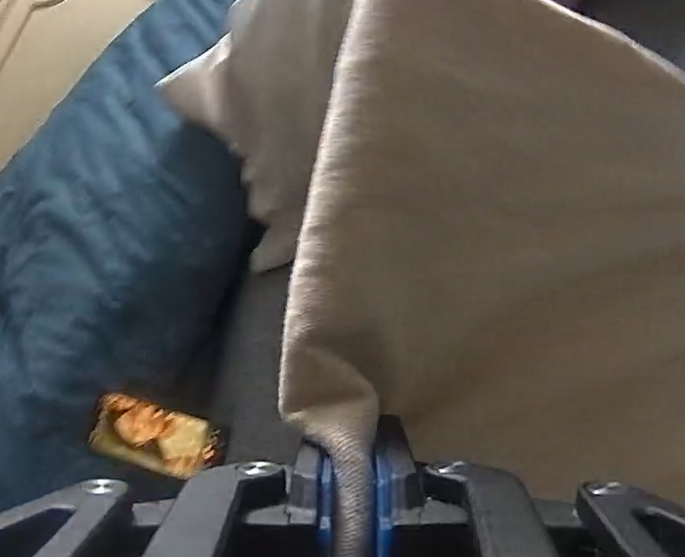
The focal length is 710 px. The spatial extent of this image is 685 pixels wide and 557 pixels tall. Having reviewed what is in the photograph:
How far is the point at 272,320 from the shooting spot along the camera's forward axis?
787 mm

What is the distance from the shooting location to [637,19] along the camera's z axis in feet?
1.385

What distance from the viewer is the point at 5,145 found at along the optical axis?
1.242m

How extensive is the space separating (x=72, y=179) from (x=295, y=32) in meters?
0.481

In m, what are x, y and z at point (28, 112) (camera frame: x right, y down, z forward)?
(-0.616, -0.326, 1.275)

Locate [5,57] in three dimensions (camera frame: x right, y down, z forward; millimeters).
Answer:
(-677, -442, 1268)

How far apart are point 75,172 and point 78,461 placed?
375 millimetres

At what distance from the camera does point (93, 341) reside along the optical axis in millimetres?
803

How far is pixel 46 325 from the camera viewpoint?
81.5cm

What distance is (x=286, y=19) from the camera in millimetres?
534

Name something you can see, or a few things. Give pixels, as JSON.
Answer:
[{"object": "soft beige garment", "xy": [525, 249]}]

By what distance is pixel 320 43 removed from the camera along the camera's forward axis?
52.4 cm

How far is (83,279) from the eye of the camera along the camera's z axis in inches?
32.44
